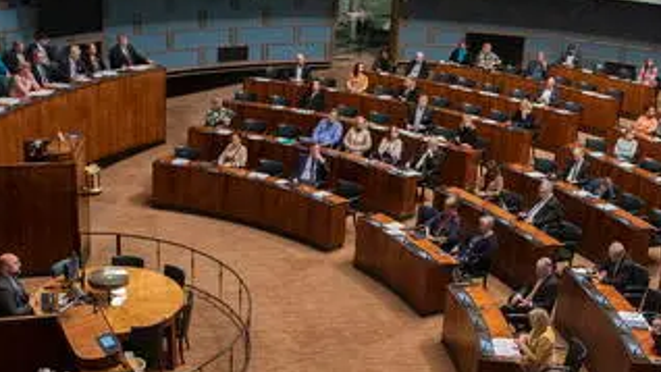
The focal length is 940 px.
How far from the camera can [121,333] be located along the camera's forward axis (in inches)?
354

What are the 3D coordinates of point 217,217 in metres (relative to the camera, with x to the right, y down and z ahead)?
(-1.65, 0.46, 14.03)

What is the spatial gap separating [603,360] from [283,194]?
17.6 ft

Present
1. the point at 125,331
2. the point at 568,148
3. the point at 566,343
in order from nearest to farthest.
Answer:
the point at 125,331 → the point at 566,343 → the point at 568,148

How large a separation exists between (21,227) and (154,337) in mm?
3345

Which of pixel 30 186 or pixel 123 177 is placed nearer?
pixel 30 186

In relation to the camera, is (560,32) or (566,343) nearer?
(566,343)

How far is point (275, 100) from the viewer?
1718 cm

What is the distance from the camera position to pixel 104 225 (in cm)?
1343

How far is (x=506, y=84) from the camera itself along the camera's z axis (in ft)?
64.4

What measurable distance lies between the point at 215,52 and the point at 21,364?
528 inches

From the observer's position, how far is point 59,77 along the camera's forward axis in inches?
605

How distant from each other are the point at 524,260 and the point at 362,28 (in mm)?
15387

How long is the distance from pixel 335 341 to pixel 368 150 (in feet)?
16.3

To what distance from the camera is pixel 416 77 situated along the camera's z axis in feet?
61.9

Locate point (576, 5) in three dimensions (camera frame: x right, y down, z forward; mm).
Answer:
(6175, -4536, 23278)

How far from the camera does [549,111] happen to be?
675 inches

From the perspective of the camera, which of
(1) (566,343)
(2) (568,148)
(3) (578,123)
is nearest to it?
(1) (566,343)

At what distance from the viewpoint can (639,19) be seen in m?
22.9

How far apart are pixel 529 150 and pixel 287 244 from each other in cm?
498

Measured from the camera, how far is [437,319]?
440 inches

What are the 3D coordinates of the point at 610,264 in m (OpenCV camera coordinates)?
(3.24, 0.91, 10.73)

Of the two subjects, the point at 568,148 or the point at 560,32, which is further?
the point at 560,32
